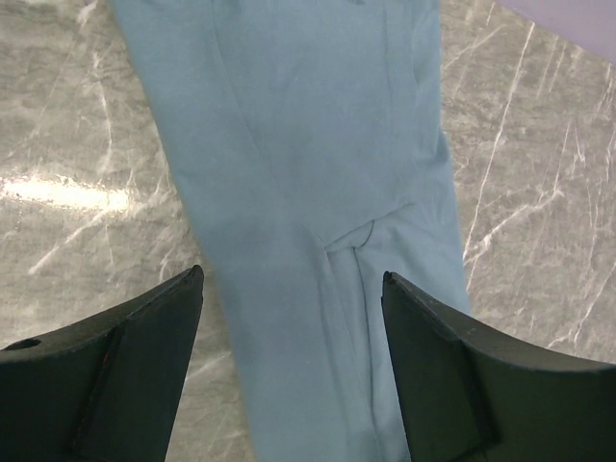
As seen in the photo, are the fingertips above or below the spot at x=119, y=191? Below.
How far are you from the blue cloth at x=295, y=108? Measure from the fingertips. Roughly 21.5 cm.
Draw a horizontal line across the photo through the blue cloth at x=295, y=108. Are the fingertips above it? No.
